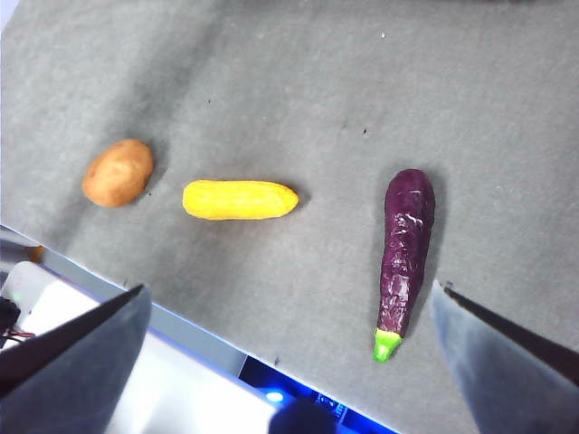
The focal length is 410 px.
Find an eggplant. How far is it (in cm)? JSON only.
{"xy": [406, 249], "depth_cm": 34.0}
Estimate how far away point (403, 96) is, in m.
0.421
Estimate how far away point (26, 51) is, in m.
0.724
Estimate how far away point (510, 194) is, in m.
0.355
